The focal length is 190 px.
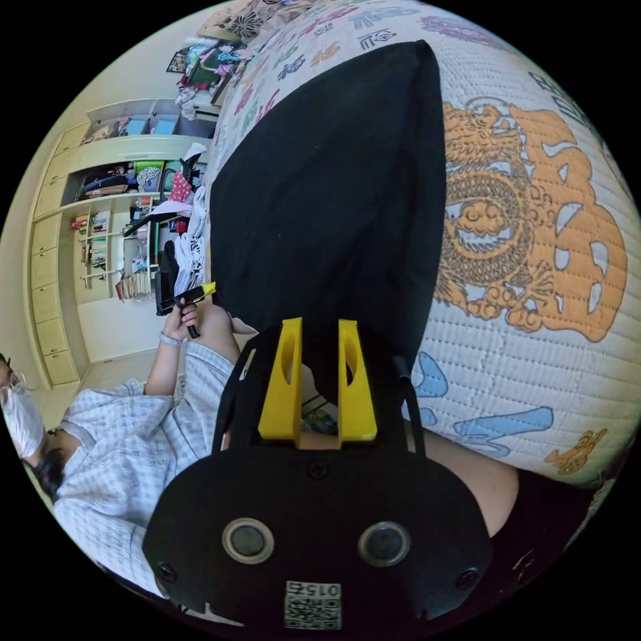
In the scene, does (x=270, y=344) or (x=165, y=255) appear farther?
(x=165, y=255)

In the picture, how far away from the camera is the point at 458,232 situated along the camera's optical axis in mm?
83

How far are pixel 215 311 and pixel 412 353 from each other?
0.588m

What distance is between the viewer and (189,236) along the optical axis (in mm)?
592

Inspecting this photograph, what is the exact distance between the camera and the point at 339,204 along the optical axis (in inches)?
4.99

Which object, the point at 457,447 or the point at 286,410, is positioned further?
the point at 457,447

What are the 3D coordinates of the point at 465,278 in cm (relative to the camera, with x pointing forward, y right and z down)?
(8.7, 8.4, -2.7)

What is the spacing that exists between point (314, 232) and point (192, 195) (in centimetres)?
136.4

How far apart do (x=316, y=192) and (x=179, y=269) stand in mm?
675

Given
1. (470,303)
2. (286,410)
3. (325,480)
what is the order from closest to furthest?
(325,480) < (286,410) < (470,303)

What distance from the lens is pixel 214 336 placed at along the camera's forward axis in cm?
49.6

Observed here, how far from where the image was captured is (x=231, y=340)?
1.716ft

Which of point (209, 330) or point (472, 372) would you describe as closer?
point (472, 372)

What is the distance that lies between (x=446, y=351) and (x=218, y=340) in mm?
543

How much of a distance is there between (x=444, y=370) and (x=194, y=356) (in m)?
0.559

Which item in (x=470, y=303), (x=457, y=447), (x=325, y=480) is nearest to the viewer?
(x=325, y=480)

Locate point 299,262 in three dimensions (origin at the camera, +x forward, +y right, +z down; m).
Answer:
(0.172, -0.020, -0.060)

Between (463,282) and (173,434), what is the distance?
0.483 meters

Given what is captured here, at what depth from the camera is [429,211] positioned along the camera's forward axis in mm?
87

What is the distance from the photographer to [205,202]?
1.754 ft

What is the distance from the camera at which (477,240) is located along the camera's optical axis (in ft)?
0.251

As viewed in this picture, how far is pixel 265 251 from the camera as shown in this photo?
0.679 feet

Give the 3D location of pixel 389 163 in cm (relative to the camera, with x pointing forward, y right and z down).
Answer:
(9.2, 4.6, -10.9)
